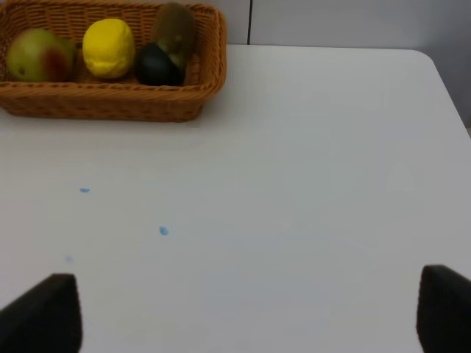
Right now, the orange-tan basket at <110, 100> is 43 centimeters from the gripper tips.
